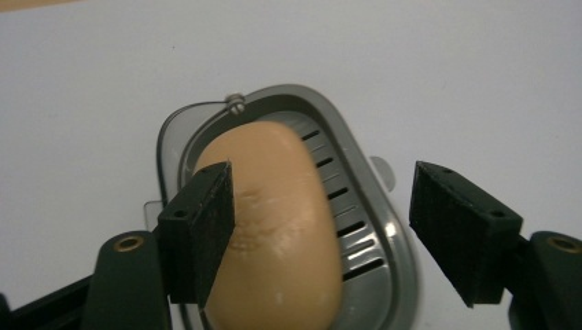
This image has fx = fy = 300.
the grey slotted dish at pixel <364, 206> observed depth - 11.7 cm
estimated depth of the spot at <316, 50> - 23.6 cm
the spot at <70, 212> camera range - 16.8 cm
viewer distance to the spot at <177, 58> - 23.0 cm
